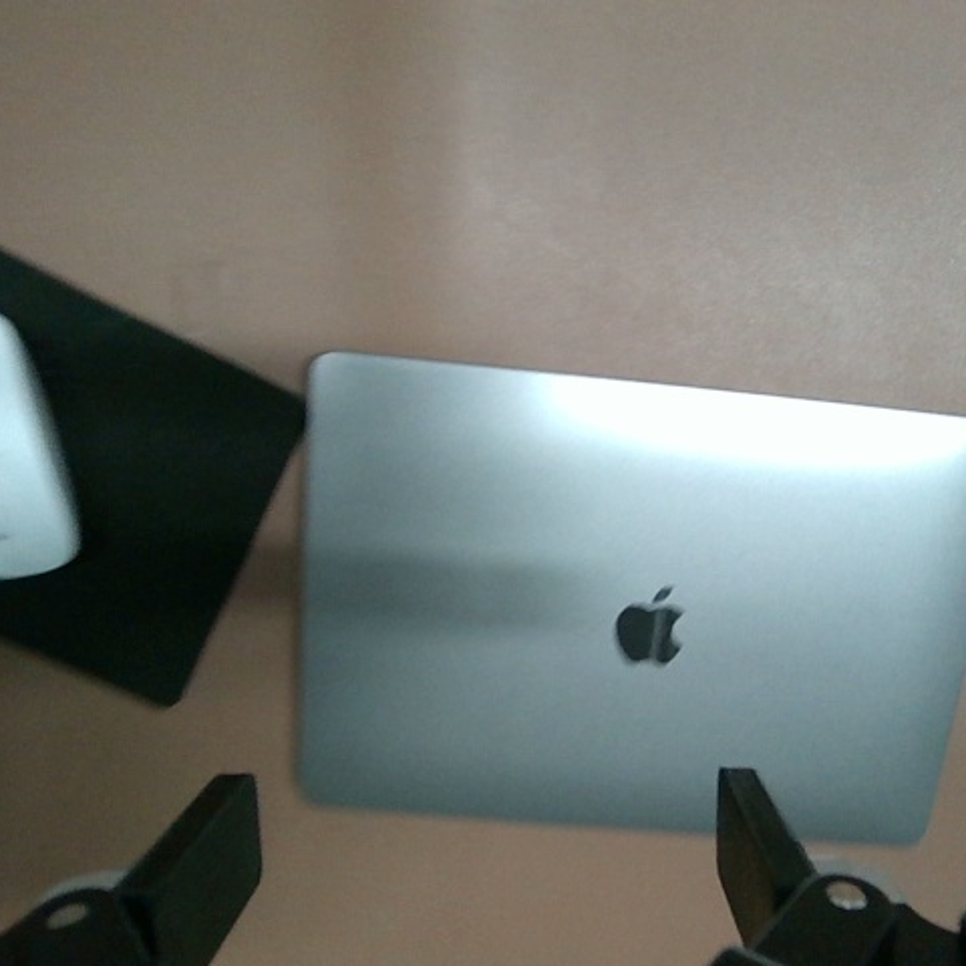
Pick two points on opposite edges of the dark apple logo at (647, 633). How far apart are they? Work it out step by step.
Physical size ≈ 2.9 cm
Edge pixels: (618, 647), (676, 620)
Size in the image = √((676 − 618)² + (647 − 620)²) = 64 px
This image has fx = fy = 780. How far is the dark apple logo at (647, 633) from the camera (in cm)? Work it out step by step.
Distance = focal length × physical size ÷ size in the image = 780 × 2.9 ÷ 64 = 35.3 cm
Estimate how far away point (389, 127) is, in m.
0.309
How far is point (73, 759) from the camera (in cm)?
36.3
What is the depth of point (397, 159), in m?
0.312
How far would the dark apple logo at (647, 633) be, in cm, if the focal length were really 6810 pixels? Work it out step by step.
Distance = focal length × physical size ÷ size in the image = 6810 × 2.9 ÷ 64 = 308.6 cm
